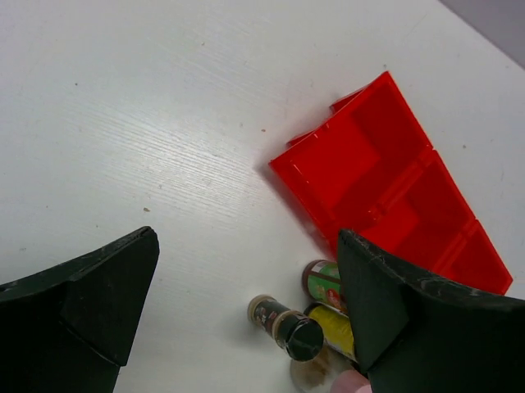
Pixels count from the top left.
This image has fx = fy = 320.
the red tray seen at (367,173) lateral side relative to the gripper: right
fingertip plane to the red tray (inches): 9
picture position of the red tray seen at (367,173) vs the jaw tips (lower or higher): higher
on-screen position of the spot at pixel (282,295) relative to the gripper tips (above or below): below
